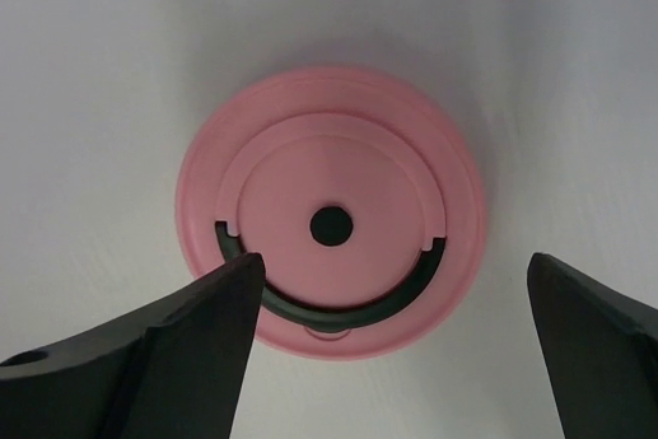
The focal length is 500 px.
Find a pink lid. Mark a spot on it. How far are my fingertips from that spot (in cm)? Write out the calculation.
Where the fingertips would meet: pixel (393, 263), depth ≈ 14.9 cm
Pink lid: pixel (327, 171), depth ≈ 18.9 cm
Ahead = object depth - fingertip depth = 18.9 - 14.9 = 4.0 cm
Right of the fingertips ≈ -2.5 cm
Down from the fingertips ≈ -3.0 cm
Straight-line distance = sqrt(ahead^2 + right^2 + down^2) = sqrt(4.0^2 + (-2.5)^2 + (-3.0)^2) = 5.6 cm
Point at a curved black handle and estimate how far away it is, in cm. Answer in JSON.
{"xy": [322, 320], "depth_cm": 20.5}
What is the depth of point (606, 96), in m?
0.19
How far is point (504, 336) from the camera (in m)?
0.23
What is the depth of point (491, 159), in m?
0.20
